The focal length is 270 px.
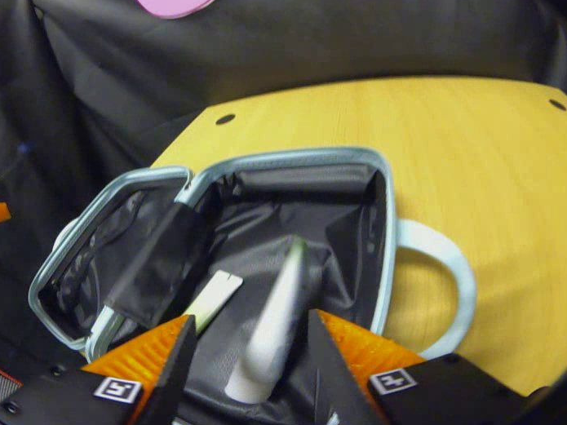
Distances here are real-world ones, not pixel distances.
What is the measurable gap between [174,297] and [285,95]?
22.81 inches

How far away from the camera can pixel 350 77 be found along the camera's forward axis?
554 millimetres

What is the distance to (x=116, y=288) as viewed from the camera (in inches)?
8.31

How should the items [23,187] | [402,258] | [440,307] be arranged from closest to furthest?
1. [440,307]
2. [402,258]
3. [23,187]

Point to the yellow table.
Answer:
[498,174]

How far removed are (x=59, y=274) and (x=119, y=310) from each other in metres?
0.215

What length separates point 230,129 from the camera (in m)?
0.551

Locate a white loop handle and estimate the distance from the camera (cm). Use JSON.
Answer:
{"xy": [441, 289], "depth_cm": 21.3}

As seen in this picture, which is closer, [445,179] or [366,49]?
[445,179]

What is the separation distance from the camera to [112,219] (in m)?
0.377

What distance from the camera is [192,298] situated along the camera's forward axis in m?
0.260

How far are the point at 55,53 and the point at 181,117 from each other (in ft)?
1.806

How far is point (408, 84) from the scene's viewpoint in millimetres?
509

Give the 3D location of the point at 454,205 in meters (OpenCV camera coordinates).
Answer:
(0.214, -0.007, 0.273)

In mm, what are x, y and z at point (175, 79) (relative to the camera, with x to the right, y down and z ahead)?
(-284, -419, 587)

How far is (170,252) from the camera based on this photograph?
0.857 feet

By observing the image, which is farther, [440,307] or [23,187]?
[23,187]

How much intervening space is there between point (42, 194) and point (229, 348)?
0.840 meters

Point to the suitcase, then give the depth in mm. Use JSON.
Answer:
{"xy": [386, 232], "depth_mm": 201}

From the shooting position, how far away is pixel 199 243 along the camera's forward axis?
291 mm
